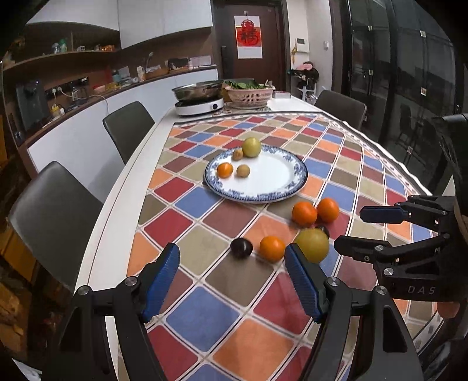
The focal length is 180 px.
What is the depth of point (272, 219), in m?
0.285
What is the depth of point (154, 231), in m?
0.284
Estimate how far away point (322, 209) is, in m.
0.254
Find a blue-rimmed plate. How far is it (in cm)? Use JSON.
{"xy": [278, 173], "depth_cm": 37.0}
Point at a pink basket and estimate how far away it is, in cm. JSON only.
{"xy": [252, 98], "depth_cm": 72.8}
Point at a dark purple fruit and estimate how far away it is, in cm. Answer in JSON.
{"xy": [241, 246], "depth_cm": 22.7}
